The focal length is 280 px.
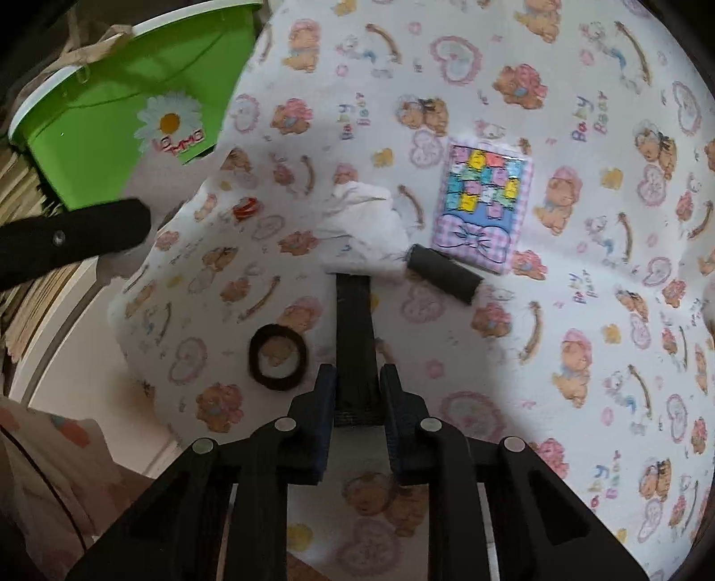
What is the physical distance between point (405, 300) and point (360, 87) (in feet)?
0.504

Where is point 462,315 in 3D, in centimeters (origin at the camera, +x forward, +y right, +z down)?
(14.5, 5.9, 0.8)

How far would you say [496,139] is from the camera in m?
0.136

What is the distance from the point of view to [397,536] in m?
0.082

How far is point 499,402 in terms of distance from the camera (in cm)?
11.3

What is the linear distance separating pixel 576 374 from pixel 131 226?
0.215m

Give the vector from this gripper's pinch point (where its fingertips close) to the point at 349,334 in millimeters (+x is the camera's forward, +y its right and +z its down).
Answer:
(11, -5, -19)

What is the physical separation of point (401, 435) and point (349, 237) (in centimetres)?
14.8

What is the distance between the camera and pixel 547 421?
0.101 metres

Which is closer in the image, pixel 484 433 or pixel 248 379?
pixel 484 433

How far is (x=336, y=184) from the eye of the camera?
0.215 metres

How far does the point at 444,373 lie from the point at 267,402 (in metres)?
0.090

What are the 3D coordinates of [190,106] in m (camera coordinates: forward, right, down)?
(0.279, -0.254, -0.295)

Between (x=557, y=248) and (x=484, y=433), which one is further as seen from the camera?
(x=557, y=248)

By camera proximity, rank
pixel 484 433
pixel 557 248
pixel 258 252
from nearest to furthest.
1. pixel 484 433
2. pixel 557 248
3. pixel 258 252

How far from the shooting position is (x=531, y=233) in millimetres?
160

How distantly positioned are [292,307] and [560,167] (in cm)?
19.4

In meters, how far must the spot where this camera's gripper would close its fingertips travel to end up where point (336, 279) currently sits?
0.068

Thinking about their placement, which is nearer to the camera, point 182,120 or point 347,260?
point 347,260

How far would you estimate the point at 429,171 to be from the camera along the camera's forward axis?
0.174 metres

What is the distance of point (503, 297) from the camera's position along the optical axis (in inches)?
5.82

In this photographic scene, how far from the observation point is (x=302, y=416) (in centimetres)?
8.1

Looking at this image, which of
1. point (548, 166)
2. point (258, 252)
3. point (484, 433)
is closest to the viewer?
point (484, 433)

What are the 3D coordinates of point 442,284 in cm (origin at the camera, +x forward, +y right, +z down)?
(15.4, 4.9, -1.0)

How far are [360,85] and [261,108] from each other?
0.258ft

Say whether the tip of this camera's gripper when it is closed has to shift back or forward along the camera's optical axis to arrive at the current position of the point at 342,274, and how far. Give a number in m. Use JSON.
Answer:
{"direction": "forward", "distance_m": 0.045}

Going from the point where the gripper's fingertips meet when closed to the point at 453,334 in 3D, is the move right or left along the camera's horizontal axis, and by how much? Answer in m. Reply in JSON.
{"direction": "right", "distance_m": 0.050}
